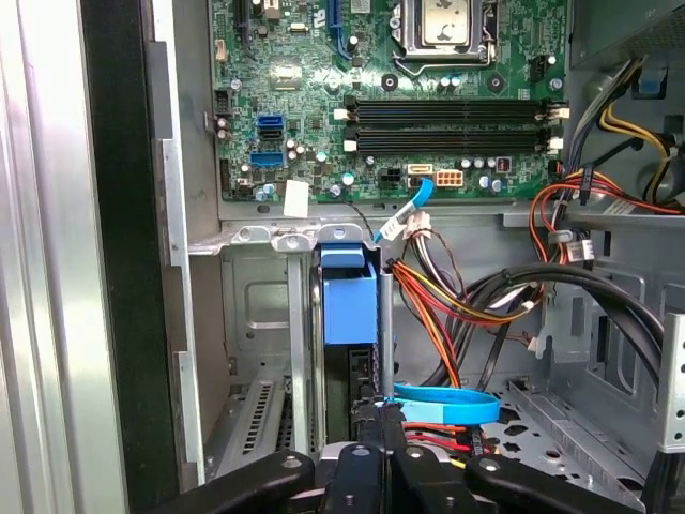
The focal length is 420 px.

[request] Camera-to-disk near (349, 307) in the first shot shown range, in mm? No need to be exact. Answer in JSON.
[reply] {"estimate_mm": 171}
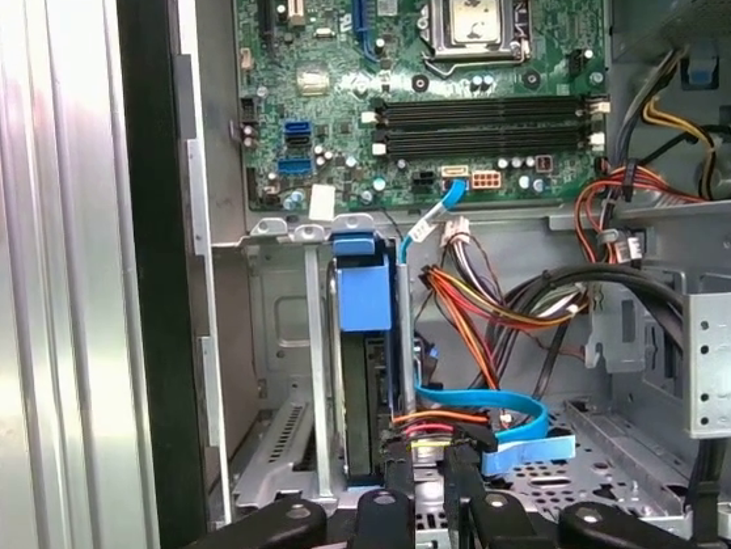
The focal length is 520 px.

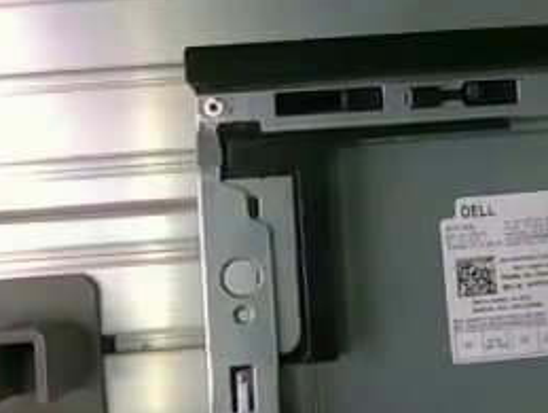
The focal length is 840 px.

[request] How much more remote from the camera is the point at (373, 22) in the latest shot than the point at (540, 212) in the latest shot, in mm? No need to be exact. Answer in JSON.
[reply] {"estimate_mm": 161}
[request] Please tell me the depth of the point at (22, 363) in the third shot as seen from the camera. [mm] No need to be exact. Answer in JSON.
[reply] {"estimate_mm": 360}
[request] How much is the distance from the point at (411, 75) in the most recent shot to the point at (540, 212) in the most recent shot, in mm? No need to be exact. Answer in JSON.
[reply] {"estimate_mm": 49}
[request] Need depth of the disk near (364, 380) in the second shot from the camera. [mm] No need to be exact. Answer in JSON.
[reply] {"estimate_mm": 225}
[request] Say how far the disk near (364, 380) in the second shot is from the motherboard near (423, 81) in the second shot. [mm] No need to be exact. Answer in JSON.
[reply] {"estimate_mm": 220}
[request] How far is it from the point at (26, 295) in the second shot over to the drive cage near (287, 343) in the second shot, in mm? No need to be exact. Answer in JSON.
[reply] {"estimate_mm": 195}
